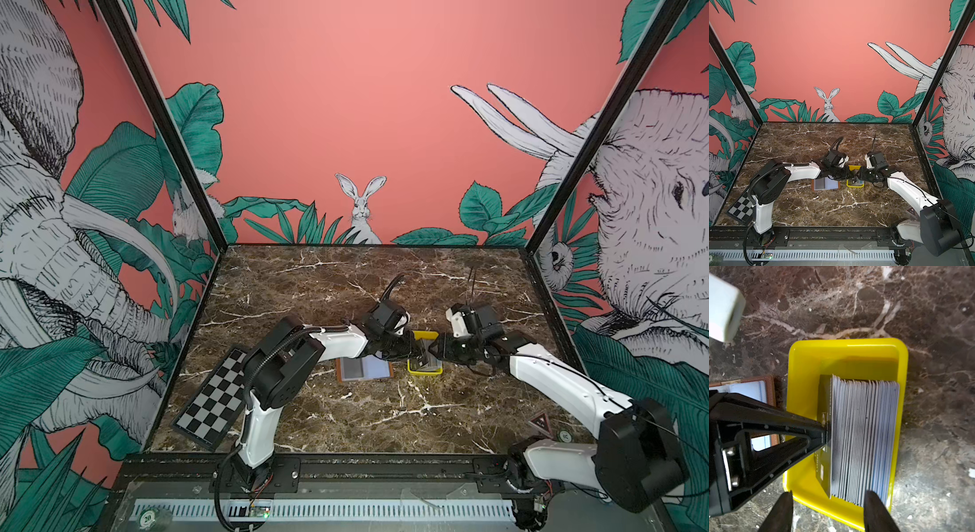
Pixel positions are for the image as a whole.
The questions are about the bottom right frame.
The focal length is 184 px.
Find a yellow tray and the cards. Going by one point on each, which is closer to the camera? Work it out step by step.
Yellow tray: at (807, 362), depth ≈ 16.9 cm
Cards: at (864, 442), depth ≈ 12.9 cm
Depths: 12.9 < 16.9
Answer: cards
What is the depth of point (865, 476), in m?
0.130
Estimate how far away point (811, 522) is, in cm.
20.9
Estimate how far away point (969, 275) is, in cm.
13.3
